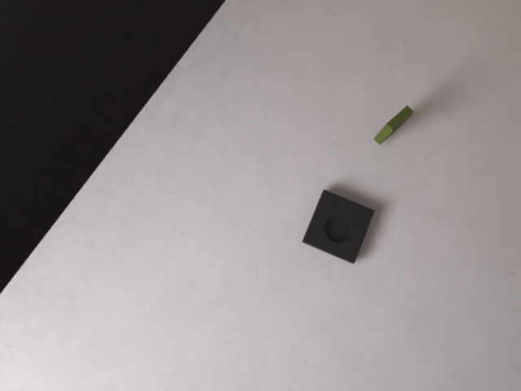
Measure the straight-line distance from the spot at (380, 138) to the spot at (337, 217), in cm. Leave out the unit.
11.9
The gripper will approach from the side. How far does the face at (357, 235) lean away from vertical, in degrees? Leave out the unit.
90
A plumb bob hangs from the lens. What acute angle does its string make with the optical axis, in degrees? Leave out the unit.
11
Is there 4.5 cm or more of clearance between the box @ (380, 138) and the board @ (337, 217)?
Yes
